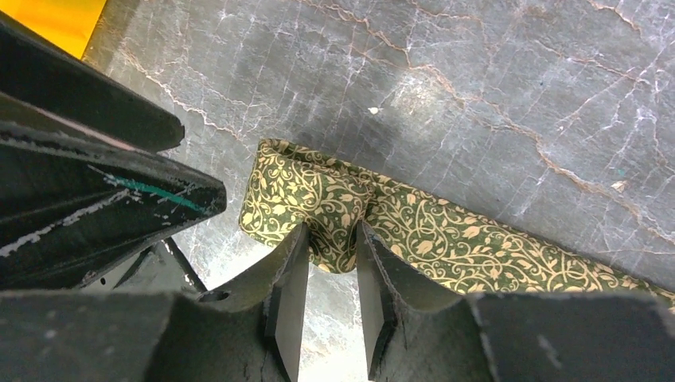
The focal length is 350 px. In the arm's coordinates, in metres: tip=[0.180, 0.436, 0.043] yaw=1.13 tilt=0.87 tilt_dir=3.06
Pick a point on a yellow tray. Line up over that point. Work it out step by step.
Yellow tray: pixel (62, 20)
Where the gripper would land: (332, 230)
Error right in the picture ≈ -0.190 m
Error up in the picture ≈ 0.120 m
Picture right, in the arm's axes = (cos(yaw), sin(yaw)) = (cos(1.13), sin(1.13)) = (0.427, 0.904)
Picture up, in the arm's axes = (-sin(yaw), cos(yaw)) = (-0.904, 0.427)
Move = error right × picture right + error up × picture up = -0.190 × (0.427, 0.904) + 0.120 × (-0.904, 0.427) = (-0.190, -0.121) m
New position = tip + move = (0.180, 0.436) + (-0.190, -0.121) = (-0.010, 0.315) m
Length of the move = √((-0.190)² + (-0.121)²) = 0.225 m
Lined up before moving (within 0.02 m)? 0.225 ≥ 0.02, so no
